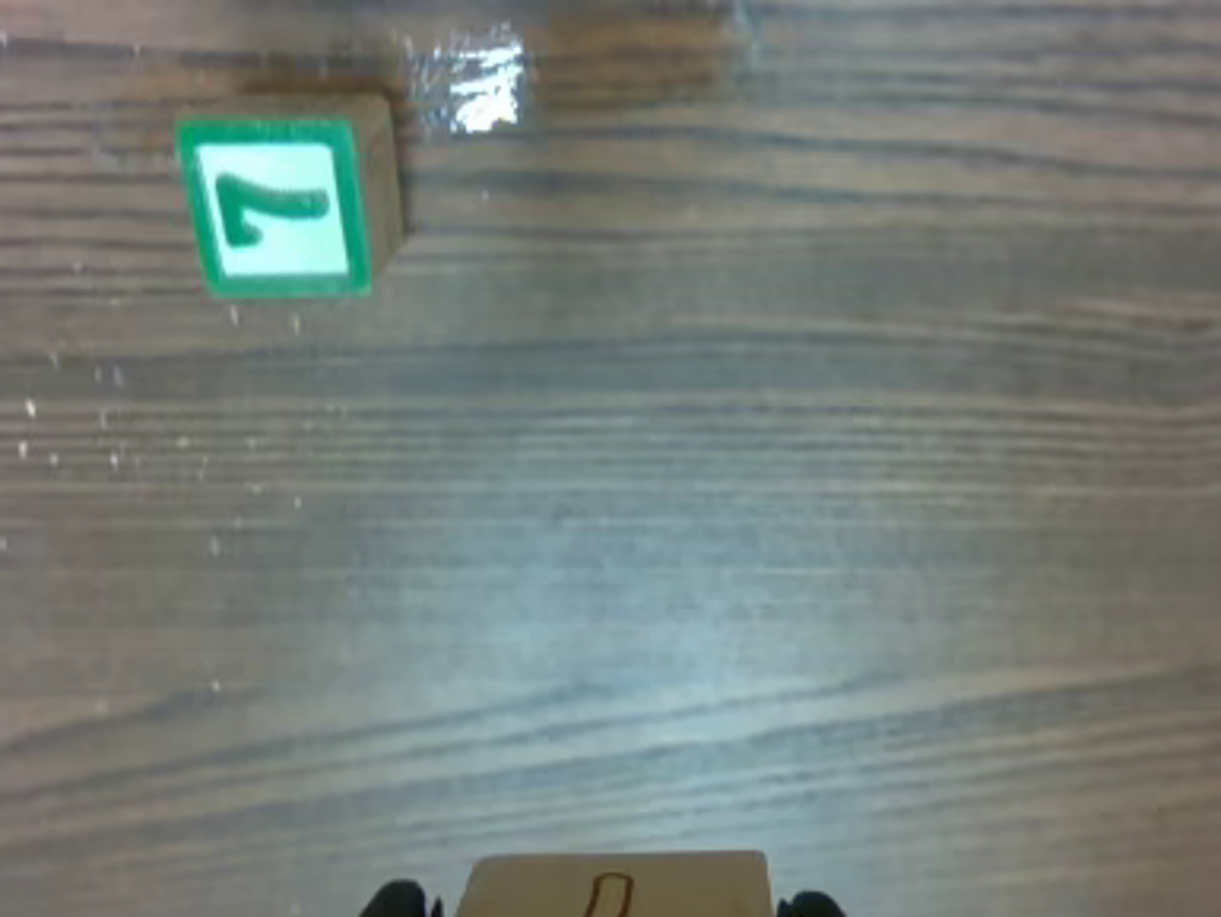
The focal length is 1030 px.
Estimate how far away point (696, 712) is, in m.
0.268
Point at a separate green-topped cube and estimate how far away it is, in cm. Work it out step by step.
Pixel: (287, 176)
Edges: (282, 117), (304, 294)
Apparent size = sqrt((304 - 282)^2 + (294 - 117)^2) = 178 px
Real size: about 2.9 cm
Distance = focal length * real size / apparent size = 1030 * 2.9 / 178 = 16.8 cm
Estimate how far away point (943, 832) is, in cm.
29.0
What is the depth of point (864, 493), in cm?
23.5
